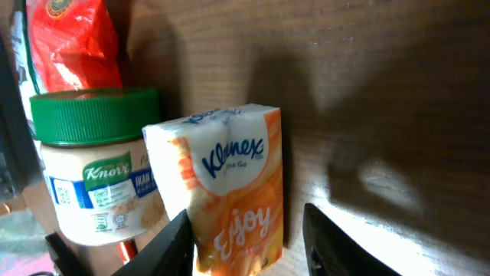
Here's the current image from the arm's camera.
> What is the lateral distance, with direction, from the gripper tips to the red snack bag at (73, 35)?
left: 0.103 m
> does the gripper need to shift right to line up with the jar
no
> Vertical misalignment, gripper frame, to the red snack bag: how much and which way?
up: 0.065 m
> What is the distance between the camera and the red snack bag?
0.150 m
